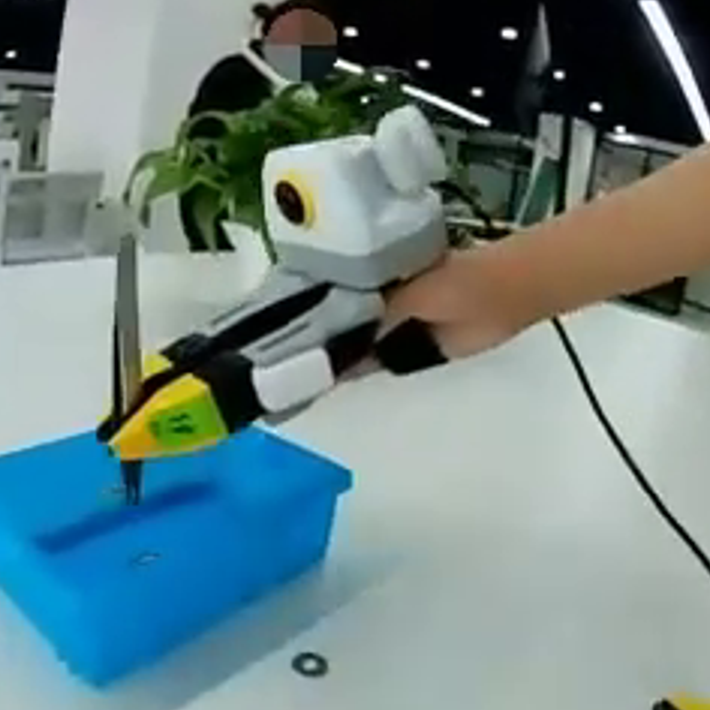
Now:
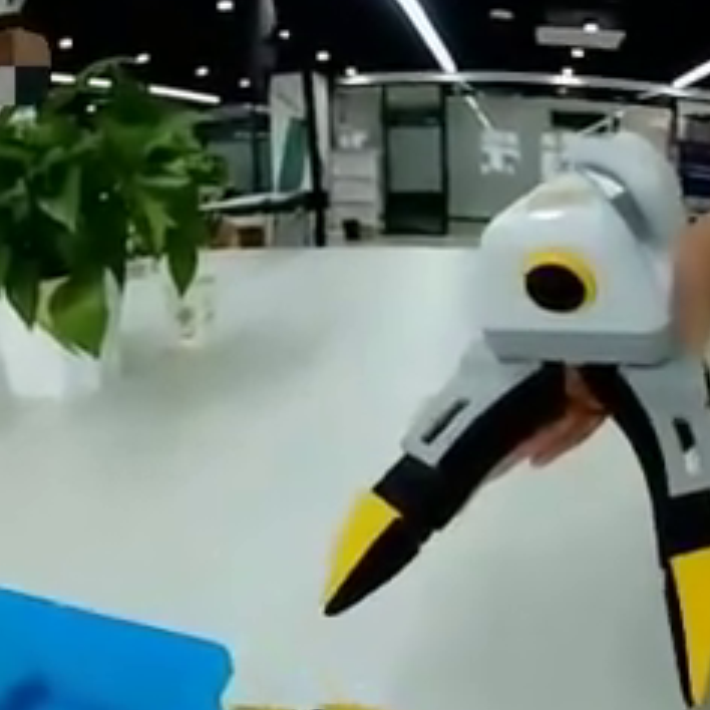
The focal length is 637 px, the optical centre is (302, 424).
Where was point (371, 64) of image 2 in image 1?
[641, 127]
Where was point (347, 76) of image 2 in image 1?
[615, 133]
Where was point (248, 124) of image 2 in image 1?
[512, 155]
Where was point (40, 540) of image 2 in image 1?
hidden
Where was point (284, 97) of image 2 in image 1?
[544, 136]
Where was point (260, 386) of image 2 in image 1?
[447, 368]
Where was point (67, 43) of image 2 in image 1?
[352, 33]
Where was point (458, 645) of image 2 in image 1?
[518, 561]
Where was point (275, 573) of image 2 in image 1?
[406, 480]
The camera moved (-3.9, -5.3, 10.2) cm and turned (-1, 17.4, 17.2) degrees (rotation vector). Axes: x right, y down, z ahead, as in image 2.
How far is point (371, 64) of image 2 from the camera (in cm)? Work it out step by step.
Same point in image 1: (641, 127)
Lens distortion: too large to triangulate
Estimated depth ≈ 508.8 cm
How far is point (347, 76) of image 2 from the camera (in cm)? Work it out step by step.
Same point in image 1: (615, 133)
Lens distortion: too large to triangulate
Estimated depth ≈ 518.5 cm
